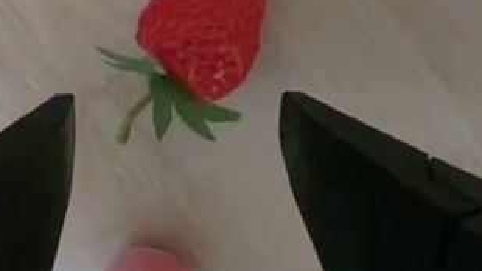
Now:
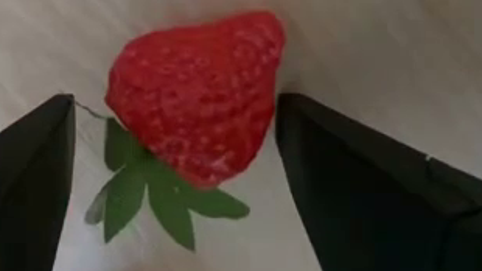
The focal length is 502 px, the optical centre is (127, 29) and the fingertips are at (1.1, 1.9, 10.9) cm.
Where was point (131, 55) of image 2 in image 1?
[154, 3]
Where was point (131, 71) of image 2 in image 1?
[154, 14]
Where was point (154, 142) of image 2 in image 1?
[171, 59]
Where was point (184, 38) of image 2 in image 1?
out of view
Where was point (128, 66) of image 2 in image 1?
[152, 10]
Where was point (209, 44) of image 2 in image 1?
out of view
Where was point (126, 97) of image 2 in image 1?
[151, 30]
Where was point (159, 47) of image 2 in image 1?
out of view
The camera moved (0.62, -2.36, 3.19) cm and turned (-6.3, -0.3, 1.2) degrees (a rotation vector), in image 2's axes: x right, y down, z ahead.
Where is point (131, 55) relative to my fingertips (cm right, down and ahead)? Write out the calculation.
Match in image 1: (154, 3)
Lens distortion: small
Corrected for the turn = (154, 3) rotated by (6.3, 0.3, -1.2) degrees = (156, -53)
Shift in y = -53 - 55 = -108 px
Pixels from centre = -53 - 29 = -82 px
Depth = (focal length * move down - pixels from centre * move ahead) / shift = (502 * (-2.36) - (-82) * 3.19) / (-108) = (-1184.72 - (-261.58)) / (-108) = -923.14 / (-108) = 8.5 cm
Right of the camera = (x - centre x) * depth / focal length = (131 - 127) * 8.5 / 502 = 0.1 cm
Down from the camera = (y - centre y) * depth / focal length = (55 - 29) * 8.5 / 502 = 0.4 cm
Offset = (right, down, depth) - fingertips = (0.1, 0.4, 8.5) - (1.1, 1.9, 10.9) = (-1.0, -1.5, -2.4) cm
Between the fingers? no
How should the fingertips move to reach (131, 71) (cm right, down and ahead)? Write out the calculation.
Match in image 1: (154, 14)
Lens distortion: small
Corrected for the turn = (154, 14) rotated by (6.3, 0.3, -1.2) degrees = (156, -42)
Shift in y = -42 - 71 = -113 px
Pixels from centre = -42 - 29 = -71 px
Depth = (focal length * move down - pixels from centre * move ahead) / shift = (502 * (-2.36) - (-71) * 3.19) / (-113) = (-1184.72 - (-226.49)) / (-113) = -958.23 / (-113) = 8.5 cm
Right of the camera = (x - centre x) * depth / focal length = (131 - 127) * 8.5 / 502 = 0.1 cm
Down from the camera = (y - centre y) * depth / focal length = (71 - 29) * 8.5 / 502 = 0.7 cm
Offset = (right, down, depth) - fingertips = (0.1, 0.7, 8.5) - (1.1, 1.9, 10.9) = (-1.0, -1.2, -2.4) cm
Between the fingers? no
